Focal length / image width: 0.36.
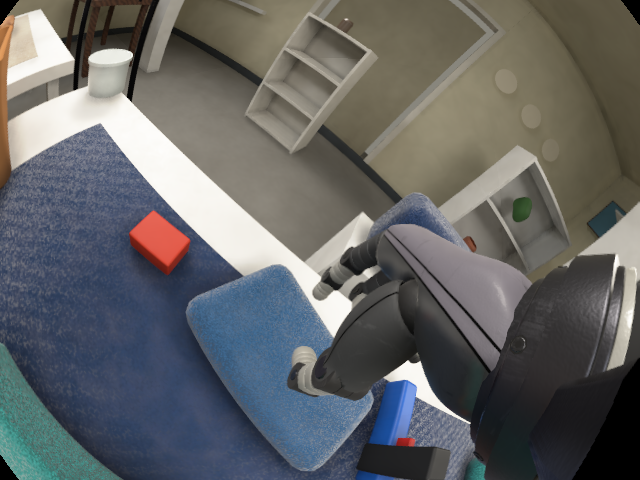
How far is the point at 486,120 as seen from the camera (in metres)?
1.75

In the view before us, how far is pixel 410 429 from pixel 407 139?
252.7cm

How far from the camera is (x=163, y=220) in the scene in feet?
0.82

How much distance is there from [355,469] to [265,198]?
1.44 meters

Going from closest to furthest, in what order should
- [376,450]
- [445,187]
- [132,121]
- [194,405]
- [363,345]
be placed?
[363,345]
[194,405]
[376,450]
[132,121]
[445,187]

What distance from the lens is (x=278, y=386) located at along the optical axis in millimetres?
213

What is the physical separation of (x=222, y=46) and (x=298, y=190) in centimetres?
258.9

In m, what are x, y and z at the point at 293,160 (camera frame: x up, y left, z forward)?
(0.678, 0.226, 1.893)

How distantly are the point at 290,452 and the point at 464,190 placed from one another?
197.8 centimetres

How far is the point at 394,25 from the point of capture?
164.0 centimetres

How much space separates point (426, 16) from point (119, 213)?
2967mm

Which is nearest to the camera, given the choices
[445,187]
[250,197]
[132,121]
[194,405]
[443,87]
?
[194,405]

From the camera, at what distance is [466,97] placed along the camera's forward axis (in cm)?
170.9

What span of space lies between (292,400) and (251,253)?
22.1 centimetres

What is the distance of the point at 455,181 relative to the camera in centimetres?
226.7

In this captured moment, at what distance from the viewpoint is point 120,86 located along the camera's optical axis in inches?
12.08

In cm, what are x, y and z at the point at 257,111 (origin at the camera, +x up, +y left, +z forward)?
(123.1, 59.9, 193.5)

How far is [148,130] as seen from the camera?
0.33m

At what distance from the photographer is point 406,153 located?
7.636 ft

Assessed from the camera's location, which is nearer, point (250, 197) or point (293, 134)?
point (250, 197)

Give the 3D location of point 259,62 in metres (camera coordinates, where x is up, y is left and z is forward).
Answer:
(2.204, 0.751, 2.226)

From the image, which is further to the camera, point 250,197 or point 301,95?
point 301,95

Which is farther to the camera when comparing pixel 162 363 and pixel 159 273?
pixel 159 273
